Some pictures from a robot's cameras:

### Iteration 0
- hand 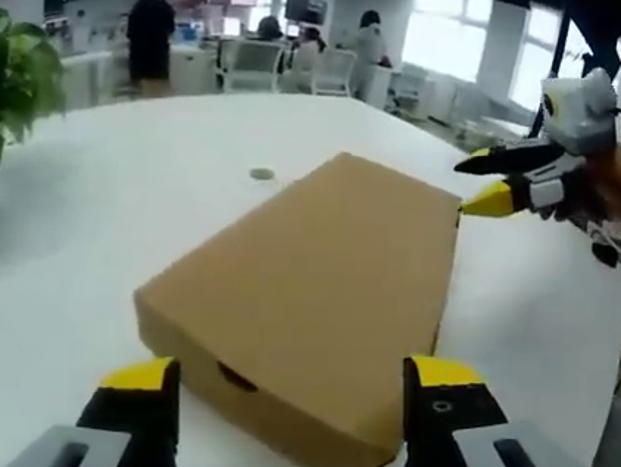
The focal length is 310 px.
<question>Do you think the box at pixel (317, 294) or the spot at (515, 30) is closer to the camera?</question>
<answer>The closer one is the box at pixel (317, 294).</answer>
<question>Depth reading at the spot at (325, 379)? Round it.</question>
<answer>That's 13 cm.</answer>
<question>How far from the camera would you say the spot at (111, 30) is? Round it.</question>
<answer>Around 368 cm.</answer>
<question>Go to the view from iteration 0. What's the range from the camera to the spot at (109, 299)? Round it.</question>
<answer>The spot at (109, 299) sits about 24 cm away.</answer>

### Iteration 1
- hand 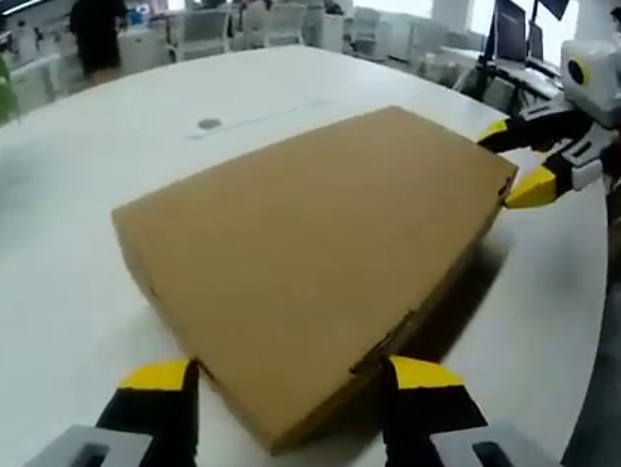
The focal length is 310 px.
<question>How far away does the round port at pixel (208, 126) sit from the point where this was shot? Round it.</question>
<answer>46 cm or so.</answer>
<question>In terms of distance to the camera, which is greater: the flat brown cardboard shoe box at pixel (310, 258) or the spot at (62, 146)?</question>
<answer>It would be the spot at (62, 146).</answer>

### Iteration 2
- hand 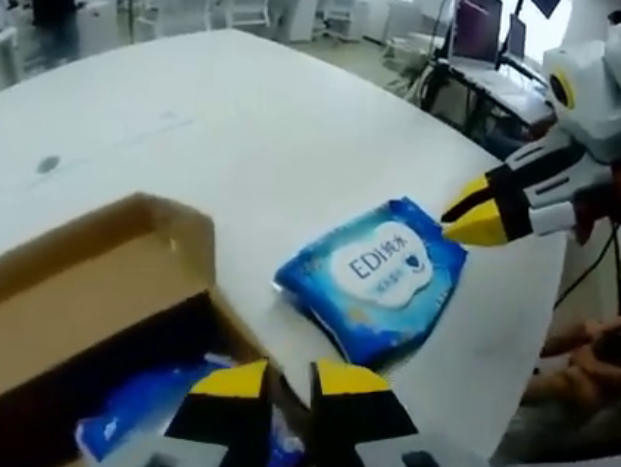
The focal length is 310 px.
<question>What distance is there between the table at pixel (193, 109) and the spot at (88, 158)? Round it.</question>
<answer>About 20 cm.</answer>

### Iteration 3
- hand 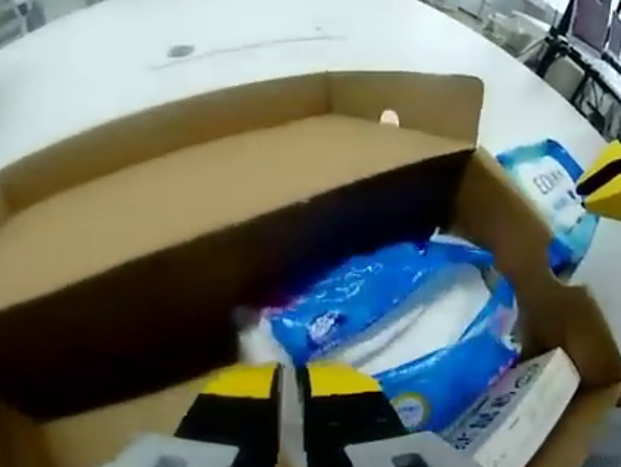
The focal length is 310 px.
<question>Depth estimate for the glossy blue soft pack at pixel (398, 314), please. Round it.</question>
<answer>I'd estimate 13 cm.</answer>
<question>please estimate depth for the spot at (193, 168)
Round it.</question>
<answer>Close to 16 cm.</answer>

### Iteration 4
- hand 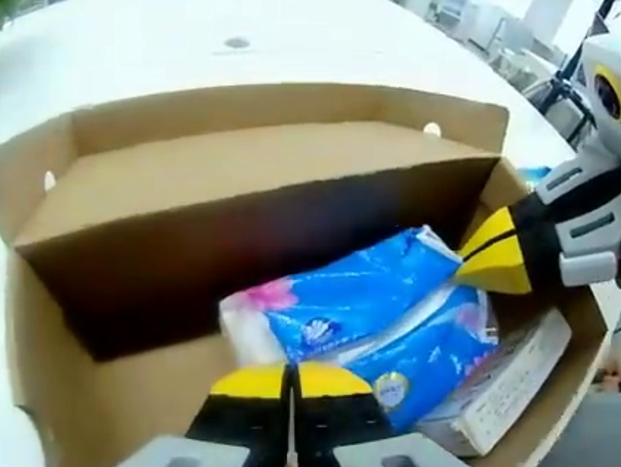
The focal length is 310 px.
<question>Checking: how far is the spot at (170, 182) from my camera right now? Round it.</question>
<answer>The spot at (170, 182) sits about 13 cm away.</answer>
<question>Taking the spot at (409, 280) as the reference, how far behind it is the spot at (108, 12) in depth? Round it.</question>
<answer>About 27 cm further away.</answer>
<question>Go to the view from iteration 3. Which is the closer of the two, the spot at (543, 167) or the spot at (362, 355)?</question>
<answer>That would be the spot at (362, 355).</answer>
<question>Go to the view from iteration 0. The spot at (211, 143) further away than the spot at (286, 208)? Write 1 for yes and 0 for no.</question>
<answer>1</answer>
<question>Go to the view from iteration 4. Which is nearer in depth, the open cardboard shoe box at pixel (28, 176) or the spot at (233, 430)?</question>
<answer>The spot at (233, 430), I think.</answer>
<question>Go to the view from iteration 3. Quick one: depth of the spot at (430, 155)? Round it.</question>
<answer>It's 13 cm away.</answer>
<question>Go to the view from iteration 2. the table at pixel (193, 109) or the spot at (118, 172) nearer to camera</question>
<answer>The spot at (118, 172) is nearer.</answer>
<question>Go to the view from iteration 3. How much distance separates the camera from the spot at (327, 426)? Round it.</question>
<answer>Looks like 7 cm.</answer>
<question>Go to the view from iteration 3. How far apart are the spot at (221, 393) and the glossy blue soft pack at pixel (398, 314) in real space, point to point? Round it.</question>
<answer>It's about 8 cm.</answer>
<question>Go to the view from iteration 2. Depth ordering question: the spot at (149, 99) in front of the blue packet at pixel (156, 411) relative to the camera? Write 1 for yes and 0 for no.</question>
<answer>0</answer>
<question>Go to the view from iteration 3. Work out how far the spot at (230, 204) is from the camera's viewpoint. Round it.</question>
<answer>Its depth is about 11 cm.</answer>
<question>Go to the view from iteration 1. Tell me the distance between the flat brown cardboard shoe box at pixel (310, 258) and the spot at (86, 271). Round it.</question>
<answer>They're about 23 cm apart.</answer>
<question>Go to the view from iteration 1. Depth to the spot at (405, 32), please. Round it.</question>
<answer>Somewhere near 400 cm.</answer>
